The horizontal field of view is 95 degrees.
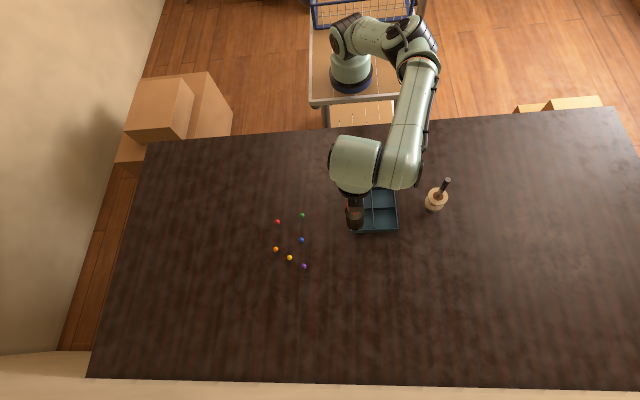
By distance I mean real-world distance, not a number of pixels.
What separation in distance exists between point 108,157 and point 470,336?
2736 millimetres

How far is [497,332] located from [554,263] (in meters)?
0.283

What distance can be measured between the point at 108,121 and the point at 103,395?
7.681ft

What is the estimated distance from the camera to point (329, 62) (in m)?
1.238

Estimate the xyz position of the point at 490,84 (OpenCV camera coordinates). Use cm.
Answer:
(131.1, -88.8, 225.5)

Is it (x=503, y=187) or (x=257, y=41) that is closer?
(x=503, y=187)

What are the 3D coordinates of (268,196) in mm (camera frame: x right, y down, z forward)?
(-195, -13, 1112)

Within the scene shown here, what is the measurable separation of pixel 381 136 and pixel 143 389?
1.102m

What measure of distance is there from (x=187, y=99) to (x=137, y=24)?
5.261 ft

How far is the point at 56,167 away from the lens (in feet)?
6.410

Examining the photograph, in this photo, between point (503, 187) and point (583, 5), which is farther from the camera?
point (583, 5)

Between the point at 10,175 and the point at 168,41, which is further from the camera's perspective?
the point at 168,41

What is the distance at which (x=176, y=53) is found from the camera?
2.864 metres

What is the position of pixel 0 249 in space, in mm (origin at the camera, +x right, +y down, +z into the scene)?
(-1770, 274, 1625)

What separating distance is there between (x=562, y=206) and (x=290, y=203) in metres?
0.912

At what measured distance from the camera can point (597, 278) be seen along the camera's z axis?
2.842 ft

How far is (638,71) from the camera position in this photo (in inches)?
84.02

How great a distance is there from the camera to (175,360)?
3.046 feet

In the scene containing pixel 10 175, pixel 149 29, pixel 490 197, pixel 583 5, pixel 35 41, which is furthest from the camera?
pixel 149 29

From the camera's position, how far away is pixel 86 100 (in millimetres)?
2201

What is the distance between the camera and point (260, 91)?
2531 mm

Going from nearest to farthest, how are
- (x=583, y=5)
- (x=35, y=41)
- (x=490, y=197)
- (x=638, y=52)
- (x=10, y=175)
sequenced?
(x=490, y=197) < (x=10, y=175) < (x=35, y=41) < (x=638, y=52) < (x=583, y=5)

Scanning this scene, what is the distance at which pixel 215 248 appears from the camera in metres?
1.058
